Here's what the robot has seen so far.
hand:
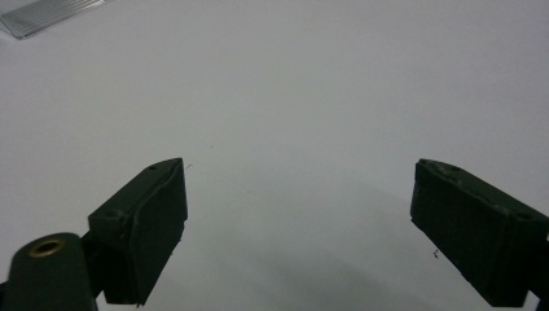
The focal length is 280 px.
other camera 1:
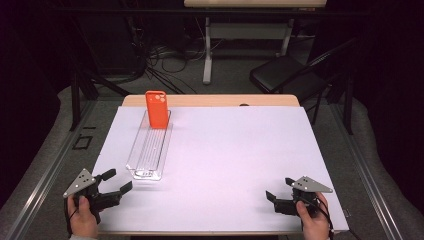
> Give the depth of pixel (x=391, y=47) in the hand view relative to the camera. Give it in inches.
9.1
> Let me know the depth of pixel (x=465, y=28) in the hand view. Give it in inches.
9.5
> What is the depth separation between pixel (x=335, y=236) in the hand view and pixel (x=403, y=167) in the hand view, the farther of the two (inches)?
0.8
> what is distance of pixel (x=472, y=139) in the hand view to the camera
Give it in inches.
6.4
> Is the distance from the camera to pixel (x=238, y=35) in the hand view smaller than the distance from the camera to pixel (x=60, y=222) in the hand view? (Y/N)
N
